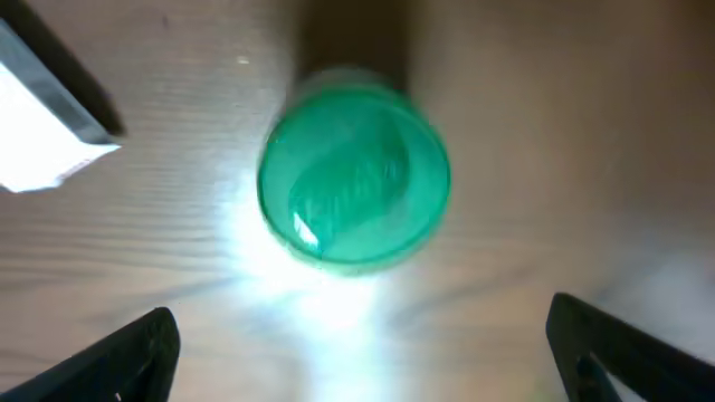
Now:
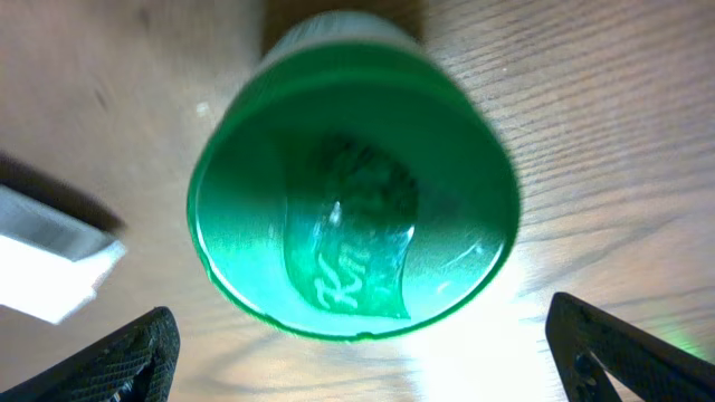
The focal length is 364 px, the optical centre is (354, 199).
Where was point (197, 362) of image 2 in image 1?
[110, 296]
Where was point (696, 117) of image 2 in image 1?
[563, 199]
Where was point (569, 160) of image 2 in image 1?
[482, 201]
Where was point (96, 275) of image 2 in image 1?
[79, 160]
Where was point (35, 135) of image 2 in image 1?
[91, 28]
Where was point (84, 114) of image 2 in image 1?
[144, 29]
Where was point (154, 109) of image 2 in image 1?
[203, 49]
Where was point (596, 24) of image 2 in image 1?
[518, 112]
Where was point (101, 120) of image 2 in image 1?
[155, 39]
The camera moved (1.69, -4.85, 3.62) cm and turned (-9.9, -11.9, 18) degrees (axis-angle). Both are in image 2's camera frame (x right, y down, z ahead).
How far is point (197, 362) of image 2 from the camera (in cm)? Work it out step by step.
Same point in image 1: (110, 296)
Lens distortion: small
Corrected for the turn = (110, 296) rotated by (9.9, 11.9, -18) degrees = (240, 275)
Disparity in y = 275 − 362 = -87 px
Pixels from centre = 275 − 199 = 76 px
Depth = (focal length × move down − pixels from centre × move ahead) ÷ disparity = (364 × (-4.85) − 76 × 3.62) ÷ (-87) = (-1765.4 − 275.12) ÷ (-87) = -2040.52 ÷ (-87) = 23.5 cm
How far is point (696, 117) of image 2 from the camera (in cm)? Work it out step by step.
Same point in image 1: (563, 199)
Lens distortion: small
Corrected for the turn = (563, 199) rotated by (9.9, 11.9, -18) degrees = (664, 39)
Disparity in y = 39 − 117 = -78 px
Pixels from centre = 39 − 199 = -160 px
Depth = (focal length × move down − pixels from centre × move ahead) ÷ disparity = (364 × (-4.85) − (-160) × 3.62) ÷ (-78) = (-1765.4 − (-579.2)) ÷ (-78) = -1186.2 ÷ (-78) = 15.2 cm
